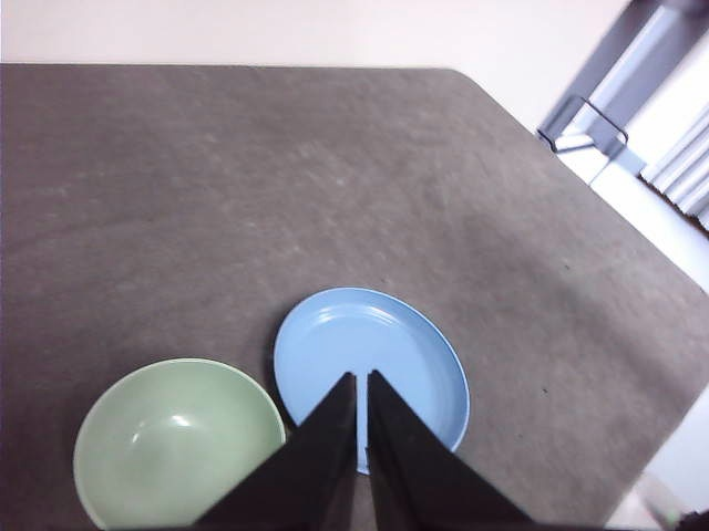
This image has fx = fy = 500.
Looking at a transparency of this image from its reverse side, is the bowl located at 178,444 to the right or left? right
Which direction, left or right, would you tug the bowl located at 178,444 to get it farther from the middle of the image? left
